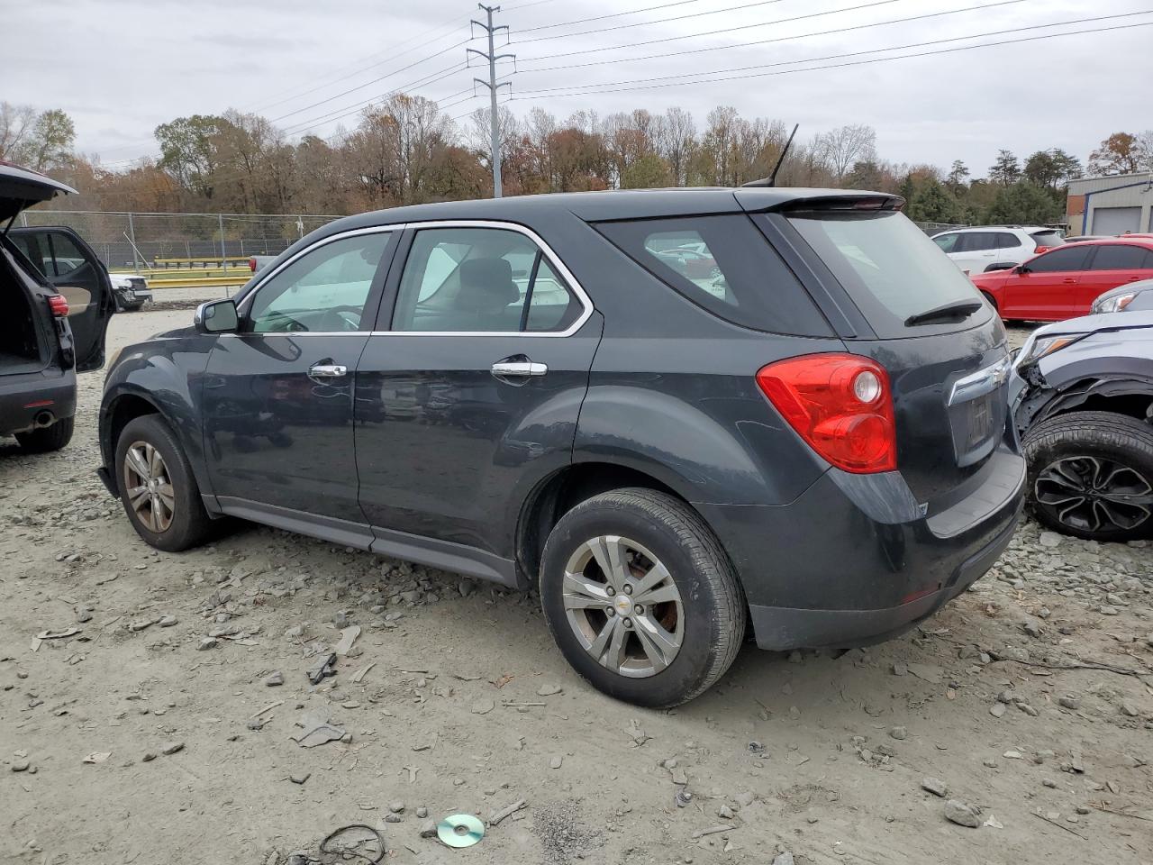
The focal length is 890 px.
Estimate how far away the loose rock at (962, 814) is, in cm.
251.2
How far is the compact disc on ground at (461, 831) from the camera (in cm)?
252.3
